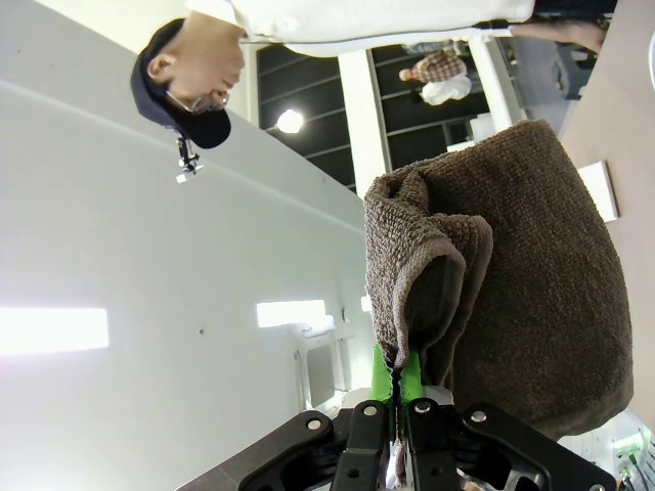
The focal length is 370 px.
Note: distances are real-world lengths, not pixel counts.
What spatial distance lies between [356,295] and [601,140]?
13.011ft

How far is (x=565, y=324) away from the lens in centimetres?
13.1

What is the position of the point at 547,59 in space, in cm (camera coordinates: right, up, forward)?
(194.6, 170.1, 249.4)

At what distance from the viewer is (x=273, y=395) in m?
2.58

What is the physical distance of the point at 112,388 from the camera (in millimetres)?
1431

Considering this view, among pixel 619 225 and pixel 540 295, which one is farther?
pixel 619 225

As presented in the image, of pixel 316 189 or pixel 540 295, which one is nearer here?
pixel 540 295

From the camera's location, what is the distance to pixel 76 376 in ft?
4.20

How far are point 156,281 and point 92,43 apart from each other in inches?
54.55

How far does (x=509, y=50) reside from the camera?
3.77 metres

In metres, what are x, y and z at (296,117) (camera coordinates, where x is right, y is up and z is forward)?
(-0.374, 2.048, 5.221)

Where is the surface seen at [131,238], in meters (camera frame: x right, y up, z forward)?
(-0.947, 0.089, 1.698)

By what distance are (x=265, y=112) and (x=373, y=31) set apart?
6194mm

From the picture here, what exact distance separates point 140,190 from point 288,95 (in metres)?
5.12

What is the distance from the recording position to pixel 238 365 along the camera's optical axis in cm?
229.4

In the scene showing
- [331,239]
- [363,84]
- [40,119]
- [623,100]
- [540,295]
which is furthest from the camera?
[363,84]

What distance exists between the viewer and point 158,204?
1.90m

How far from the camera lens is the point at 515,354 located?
5.39 inches

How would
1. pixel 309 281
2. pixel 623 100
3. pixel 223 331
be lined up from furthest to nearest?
1. pixel 309 281
2. pixel 223 331
3. pixel 623 100

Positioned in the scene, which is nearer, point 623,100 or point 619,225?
point 623,100

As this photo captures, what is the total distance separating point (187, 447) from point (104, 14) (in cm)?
304.7

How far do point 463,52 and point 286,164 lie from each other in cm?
338.3

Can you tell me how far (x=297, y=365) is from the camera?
2.94 m
